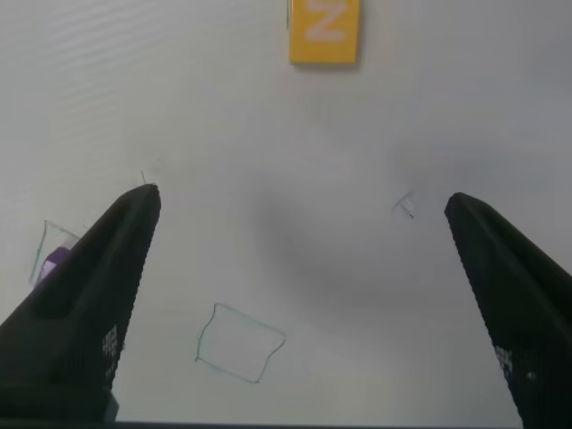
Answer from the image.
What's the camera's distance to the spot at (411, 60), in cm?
18.9 cm
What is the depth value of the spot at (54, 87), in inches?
7.6 in
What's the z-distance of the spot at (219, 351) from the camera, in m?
0.254 m
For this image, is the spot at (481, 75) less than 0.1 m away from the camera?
No
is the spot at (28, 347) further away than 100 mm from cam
No
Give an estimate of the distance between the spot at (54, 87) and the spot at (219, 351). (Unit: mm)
182 mm
